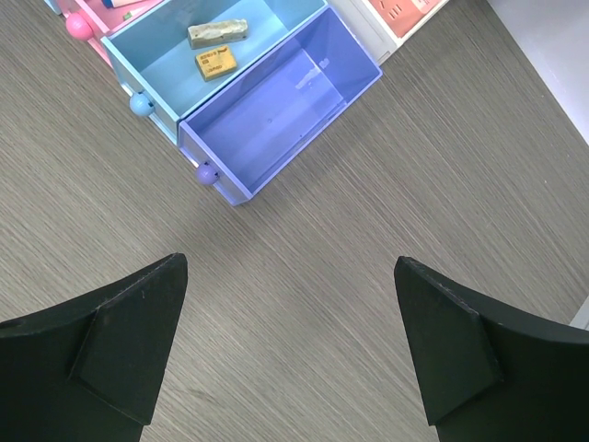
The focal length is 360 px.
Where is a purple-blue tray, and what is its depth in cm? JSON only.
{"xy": [254, 126], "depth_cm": 34.7}
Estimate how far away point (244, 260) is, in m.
0.338
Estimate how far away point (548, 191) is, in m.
0.460
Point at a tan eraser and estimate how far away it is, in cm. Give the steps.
Position in the image: (230, 31)
Edges: (188, 38), (247, 28)
Apparent size = sqrt((247 - 188)^2 + (38 - 28)^2) = 60 px
Actual size: about 5.5 cm
Depth = focal length * actual size / apparent size = 360 * 5.5 / 60 = 33.0 cm
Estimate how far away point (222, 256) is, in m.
0.333
